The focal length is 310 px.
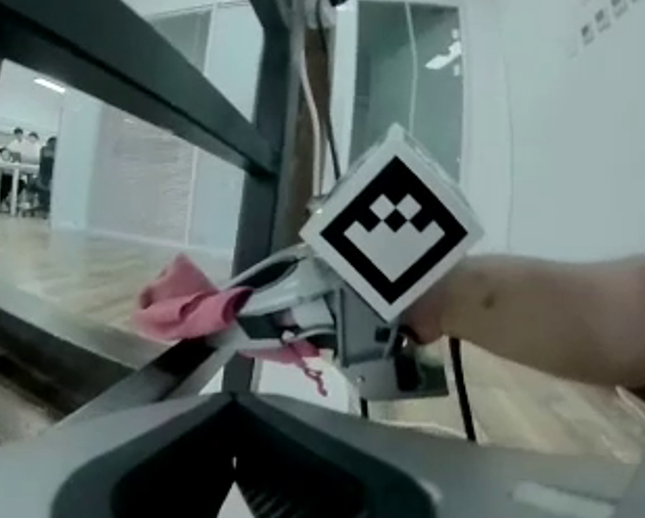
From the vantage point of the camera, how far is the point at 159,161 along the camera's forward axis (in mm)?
2281

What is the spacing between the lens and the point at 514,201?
2.150 m

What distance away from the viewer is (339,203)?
0.454 feet

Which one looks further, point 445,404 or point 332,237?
point 445,404

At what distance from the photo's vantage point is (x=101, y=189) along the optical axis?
90.52 inches

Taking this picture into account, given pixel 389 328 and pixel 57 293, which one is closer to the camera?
pixel 389 328

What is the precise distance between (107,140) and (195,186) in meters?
1.038

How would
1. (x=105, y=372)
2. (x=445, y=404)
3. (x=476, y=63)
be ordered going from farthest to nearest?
(x=476, y=63), (x=445, y=404), (x=105, y=372)

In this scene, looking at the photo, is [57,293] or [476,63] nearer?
[57,293]

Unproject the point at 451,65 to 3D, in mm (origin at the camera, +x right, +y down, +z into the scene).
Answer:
(1009, -1369, 2116)

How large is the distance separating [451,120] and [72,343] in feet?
8.176

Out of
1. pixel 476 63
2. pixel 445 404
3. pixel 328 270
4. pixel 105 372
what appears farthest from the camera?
pixel 476 63

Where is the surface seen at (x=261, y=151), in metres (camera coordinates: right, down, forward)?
(-0.053, -0.100, 0.278)

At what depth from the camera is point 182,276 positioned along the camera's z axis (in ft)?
0.668

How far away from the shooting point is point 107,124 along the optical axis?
225.6 cm

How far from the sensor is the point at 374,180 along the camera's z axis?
0.447 feet

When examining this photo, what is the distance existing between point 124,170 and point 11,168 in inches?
78.20

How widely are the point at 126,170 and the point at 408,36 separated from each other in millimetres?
2532

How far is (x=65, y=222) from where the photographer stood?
6.799 ft

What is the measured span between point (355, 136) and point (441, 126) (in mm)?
617

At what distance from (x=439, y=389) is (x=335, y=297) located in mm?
95

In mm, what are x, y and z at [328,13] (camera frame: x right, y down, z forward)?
(28, -345, 386)

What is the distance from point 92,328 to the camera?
23.71 inches
